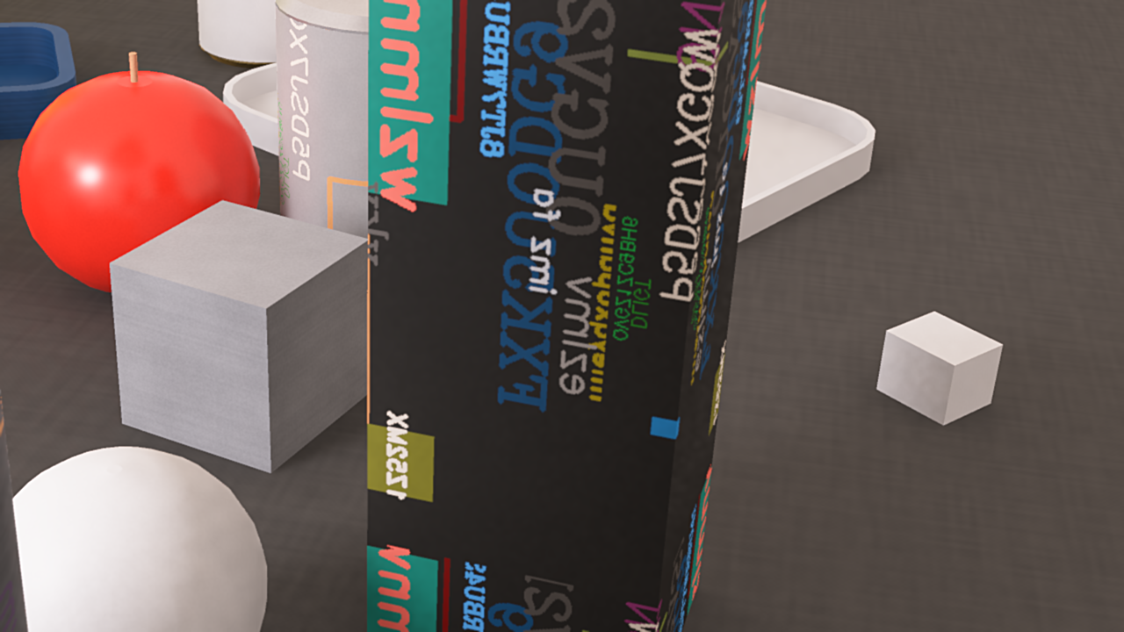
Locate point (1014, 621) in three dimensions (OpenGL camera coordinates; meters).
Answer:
(0.125, -0.084, -0.448)

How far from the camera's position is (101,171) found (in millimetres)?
543

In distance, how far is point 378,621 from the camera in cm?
40.4

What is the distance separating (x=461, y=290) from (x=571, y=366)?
0.029 metres

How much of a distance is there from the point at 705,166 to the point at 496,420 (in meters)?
0.079

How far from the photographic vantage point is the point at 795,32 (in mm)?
921

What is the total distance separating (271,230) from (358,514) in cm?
9.9

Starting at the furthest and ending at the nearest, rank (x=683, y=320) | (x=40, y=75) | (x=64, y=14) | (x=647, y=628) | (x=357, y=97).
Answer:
(x=64, y=14) > (x=40, y=75) > (x=357, y=97) > (x=647, y=628) > (x=683, y=320)

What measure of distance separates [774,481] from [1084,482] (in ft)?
0.327

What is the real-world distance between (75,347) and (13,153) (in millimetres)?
183

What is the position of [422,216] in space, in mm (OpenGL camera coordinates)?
(-30, 21, -350)

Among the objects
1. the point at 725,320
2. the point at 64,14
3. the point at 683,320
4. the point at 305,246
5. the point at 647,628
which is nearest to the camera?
the point at 683,320

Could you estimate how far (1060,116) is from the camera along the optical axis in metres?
0.821

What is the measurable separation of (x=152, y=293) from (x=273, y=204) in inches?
7.44

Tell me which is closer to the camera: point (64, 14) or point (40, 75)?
point (40, 75)

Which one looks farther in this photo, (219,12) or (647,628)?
(219,12)

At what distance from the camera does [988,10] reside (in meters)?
0.985

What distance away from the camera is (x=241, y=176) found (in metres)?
0.569

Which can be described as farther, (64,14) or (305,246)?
(64,14)

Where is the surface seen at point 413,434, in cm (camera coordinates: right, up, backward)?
(-3.4, -2.7, -37.6)

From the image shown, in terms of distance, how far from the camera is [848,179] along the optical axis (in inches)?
28.43

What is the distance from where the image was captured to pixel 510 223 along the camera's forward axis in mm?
345

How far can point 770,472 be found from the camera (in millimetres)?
509
